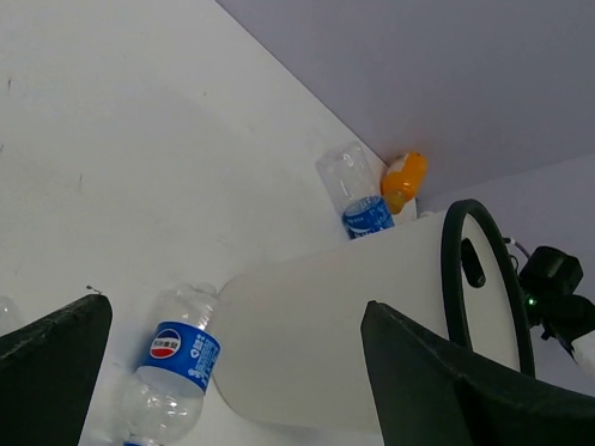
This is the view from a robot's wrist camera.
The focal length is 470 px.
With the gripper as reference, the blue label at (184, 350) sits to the left.
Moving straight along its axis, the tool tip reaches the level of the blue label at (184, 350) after 9.2 cm.
